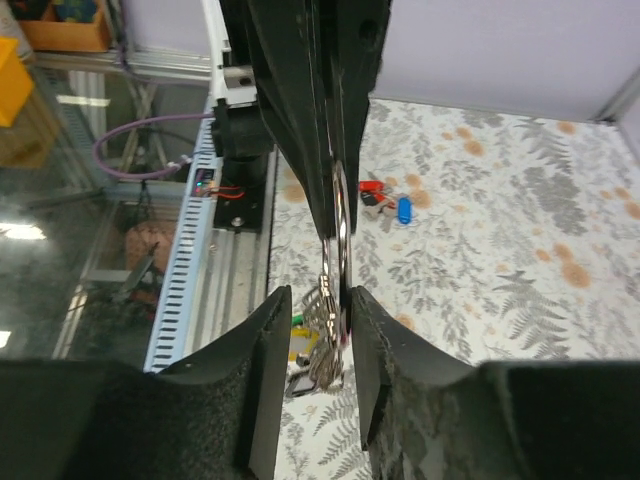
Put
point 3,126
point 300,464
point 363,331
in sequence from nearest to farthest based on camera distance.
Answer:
point 363,331 → point 300,464 → point 3,126

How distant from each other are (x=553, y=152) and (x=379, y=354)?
32.16 inches

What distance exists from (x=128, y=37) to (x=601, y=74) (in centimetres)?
93.6

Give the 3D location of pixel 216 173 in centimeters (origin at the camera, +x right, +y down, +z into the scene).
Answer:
(-16.7, -11.1, 61.0)

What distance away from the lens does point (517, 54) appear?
0.759 m

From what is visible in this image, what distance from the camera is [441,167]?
0.684 m

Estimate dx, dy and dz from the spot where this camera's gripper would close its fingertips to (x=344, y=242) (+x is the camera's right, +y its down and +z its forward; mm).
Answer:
(9, -19, 12)

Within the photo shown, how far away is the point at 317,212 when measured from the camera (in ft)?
0.552

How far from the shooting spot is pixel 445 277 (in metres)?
0.564

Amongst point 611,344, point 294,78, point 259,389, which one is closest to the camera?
point 259,389

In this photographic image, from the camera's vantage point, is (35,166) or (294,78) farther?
(35,166)

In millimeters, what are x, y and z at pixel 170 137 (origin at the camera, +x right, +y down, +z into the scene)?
(-253, -177, 644)

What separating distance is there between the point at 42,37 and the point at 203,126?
1.083 ft

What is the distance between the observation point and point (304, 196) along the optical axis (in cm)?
60.7

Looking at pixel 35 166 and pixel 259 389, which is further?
pixel 35 166

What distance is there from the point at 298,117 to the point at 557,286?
57.5 cm

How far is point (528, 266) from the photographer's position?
0.595 m

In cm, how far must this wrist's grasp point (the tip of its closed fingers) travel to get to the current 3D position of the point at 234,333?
5.7

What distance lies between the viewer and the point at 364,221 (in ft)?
1.961

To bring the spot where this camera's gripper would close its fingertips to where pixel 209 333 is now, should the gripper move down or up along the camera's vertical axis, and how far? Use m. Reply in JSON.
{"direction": "down", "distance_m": 0.090}

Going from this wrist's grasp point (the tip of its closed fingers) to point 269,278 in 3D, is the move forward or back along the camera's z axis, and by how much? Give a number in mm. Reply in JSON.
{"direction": "forward", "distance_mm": 380}

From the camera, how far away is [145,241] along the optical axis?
531mm

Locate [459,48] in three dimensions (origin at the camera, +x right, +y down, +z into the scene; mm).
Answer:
(263, -379, 750)

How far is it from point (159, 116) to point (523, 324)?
66.6 centimetres

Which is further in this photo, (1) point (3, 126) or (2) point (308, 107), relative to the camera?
(1) point (3, 126)

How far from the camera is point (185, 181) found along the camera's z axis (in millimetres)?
595

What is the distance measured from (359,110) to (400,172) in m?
0.530
